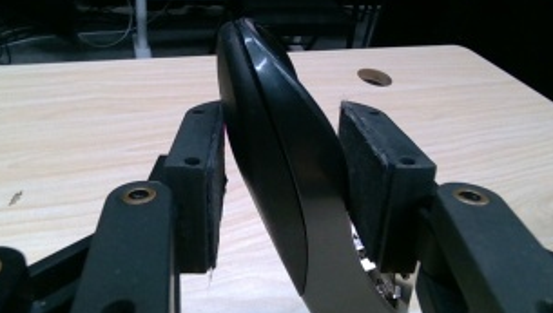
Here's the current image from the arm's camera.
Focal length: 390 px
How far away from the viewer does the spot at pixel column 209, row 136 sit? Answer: About 8.8cm.
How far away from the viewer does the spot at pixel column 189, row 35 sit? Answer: About 183.5cm.
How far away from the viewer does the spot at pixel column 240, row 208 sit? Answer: About 33.5cm.
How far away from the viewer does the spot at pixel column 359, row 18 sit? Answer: About 138.8cm.
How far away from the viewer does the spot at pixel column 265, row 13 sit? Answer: About 120.5cm.
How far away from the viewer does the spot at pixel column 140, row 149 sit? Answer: About 36.6cm.
